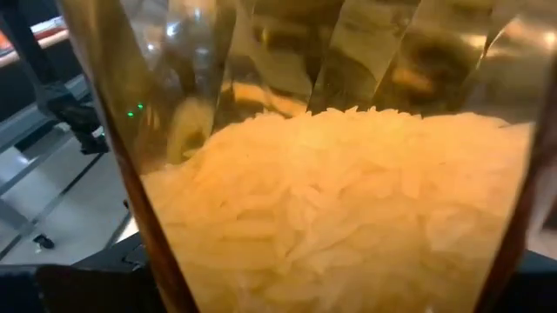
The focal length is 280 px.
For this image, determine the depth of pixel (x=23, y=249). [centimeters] 178cm
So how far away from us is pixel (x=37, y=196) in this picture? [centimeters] 218cm
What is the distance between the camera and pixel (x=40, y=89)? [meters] 0.58m
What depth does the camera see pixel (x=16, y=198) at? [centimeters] 214cm
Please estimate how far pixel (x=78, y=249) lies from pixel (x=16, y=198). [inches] 38in
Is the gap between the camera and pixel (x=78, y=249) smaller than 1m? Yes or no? no
